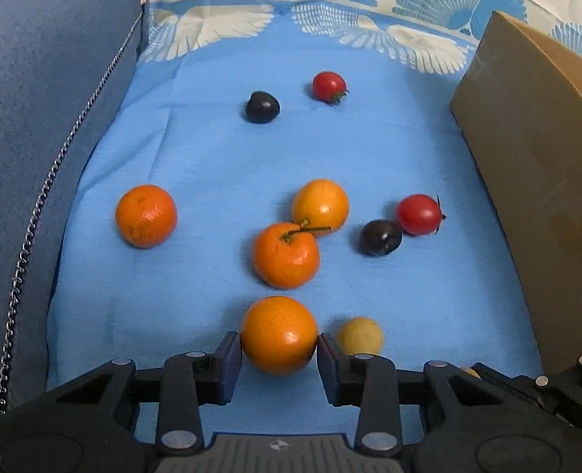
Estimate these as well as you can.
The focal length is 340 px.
The lone orange located at [146, 216] sits 189 mm from the camera.
distance from the fan-patterned cloth located at [382, 7] to the lone orange located at [146, 216] is roughly 464 mm
Straight-line distance, the blue cloth located at [209, 157] to pixel [42, 108]: 133 mm.
Straight-line distance, pixel [187, 168] to the brown cardboard box located at [566, 207]: 284 mm.
Between pixel [339, 64] and the brown cardboard box located at [566, 207], the one that lies farther from the camera is pixel [339, 64].
